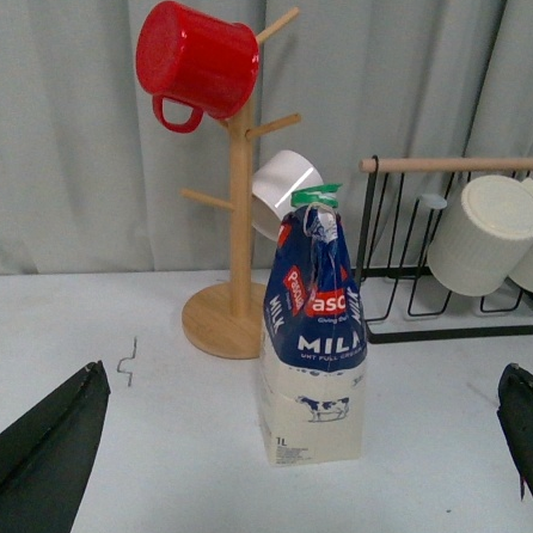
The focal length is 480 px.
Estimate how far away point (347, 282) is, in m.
0.290
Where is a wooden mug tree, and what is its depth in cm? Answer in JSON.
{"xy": [222, 313], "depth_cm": 52.0}
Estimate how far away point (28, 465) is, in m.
0.070
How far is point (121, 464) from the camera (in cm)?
37.1
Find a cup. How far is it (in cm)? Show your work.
Pixel: (488, 228)
Edges: (445, 284), (523, 183)
Span in the image = √((523 − 445)² + (284 − 183)²) = 128 px
Real span ≈ 11.7 cm
Distance from the camera = focal length × real span / span in the image = 480 × 11.7 / 128 = 43.9 cm
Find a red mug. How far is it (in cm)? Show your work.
Pixel: (196, 59)
Edges: (137, 53), (251, 92)
Span in the image = √((251 − 137)² + (92 − 53)²) = 120 px
Real span ≈ 9.0 cm
Distance from the camera = focal length × real span / span in the image = 480 × 9.0 / 120 = 36.0 cm
